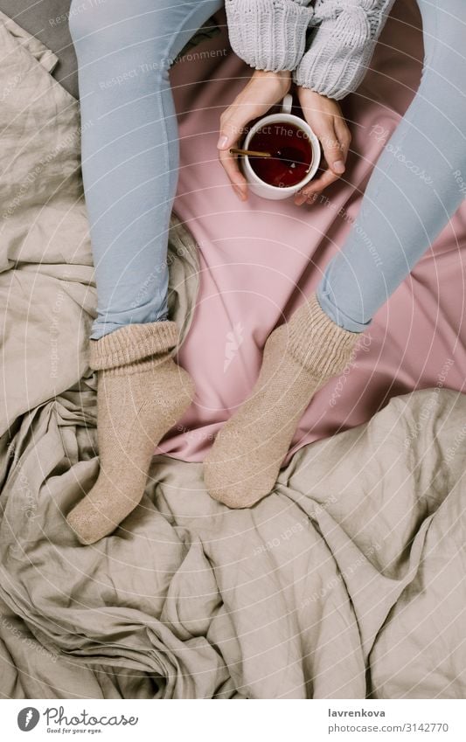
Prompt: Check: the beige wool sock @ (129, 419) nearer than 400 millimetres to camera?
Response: no

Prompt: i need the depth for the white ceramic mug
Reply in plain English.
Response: About 852 millimetres from the camera.

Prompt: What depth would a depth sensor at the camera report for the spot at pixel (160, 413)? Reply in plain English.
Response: The camera is 901 millimetres from the spot at pixel (160, 413).

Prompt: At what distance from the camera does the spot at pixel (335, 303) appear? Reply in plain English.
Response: Depth: 870 millimetres.

